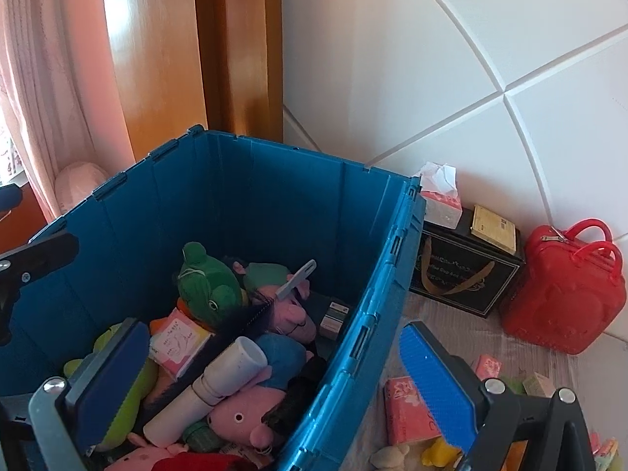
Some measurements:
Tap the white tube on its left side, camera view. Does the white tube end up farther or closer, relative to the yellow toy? Closer
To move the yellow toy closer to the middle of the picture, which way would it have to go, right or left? Left
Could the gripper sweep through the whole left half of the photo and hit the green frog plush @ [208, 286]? Yes
